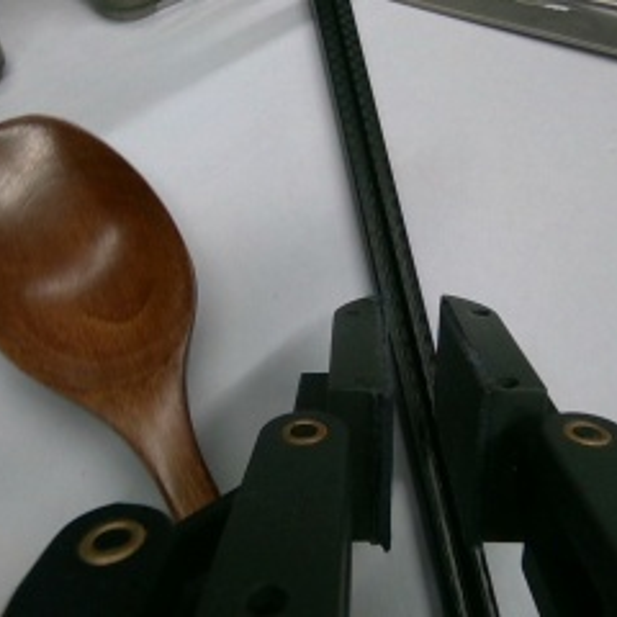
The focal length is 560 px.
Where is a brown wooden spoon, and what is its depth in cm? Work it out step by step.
Location: (75, 281)
Edge pixels: (36, 378), (180, 235)
Span in pixels = sqrt((180 - 36)**2 + (378 - 235)**2) = 203 px
Real span ~ 4.0 cm
Depth = focal length * real span / span in pixels = 560 * 4.0 / 203 = 11.0 cm
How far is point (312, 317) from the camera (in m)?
0.132
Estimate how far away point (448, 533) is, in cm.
10.8
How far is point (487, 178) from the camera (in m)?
0.161
